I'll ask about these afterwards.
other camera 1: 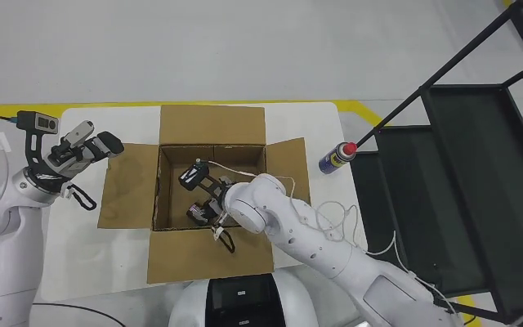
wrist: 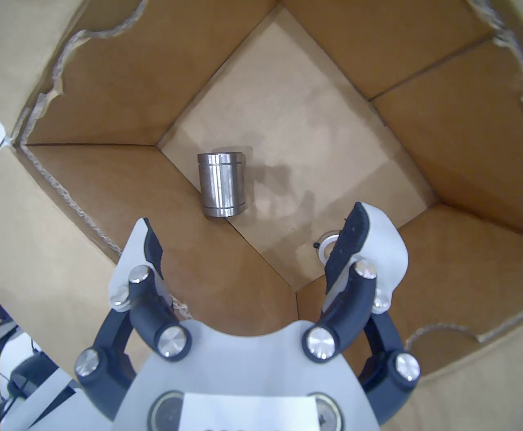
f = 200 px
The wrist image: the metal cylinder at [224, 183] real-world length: 7.3 cm
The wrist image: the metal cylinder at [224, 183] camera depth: 21.1 cm
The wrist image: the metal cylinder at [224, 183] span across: 5.1 cm
